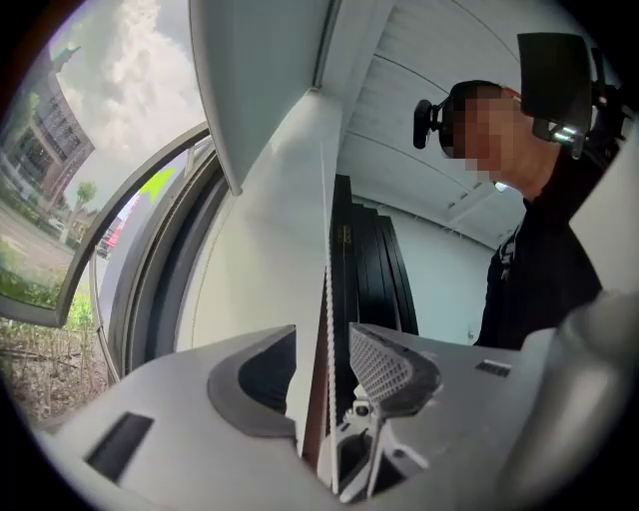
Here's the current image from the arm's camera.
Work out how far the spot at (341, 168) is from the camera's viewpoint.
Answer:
About 149.8 cm
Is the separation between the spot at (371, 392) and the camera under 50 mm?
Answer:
No
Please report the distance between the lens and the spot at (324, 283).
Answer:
About 27.5 cm
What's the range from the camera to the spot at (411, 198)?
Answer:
About 169.3 cm
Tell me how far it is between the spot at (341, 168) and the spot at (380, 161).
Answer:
About 42.0 cm
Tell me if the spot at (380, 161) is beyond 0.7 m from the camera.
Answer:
Yes
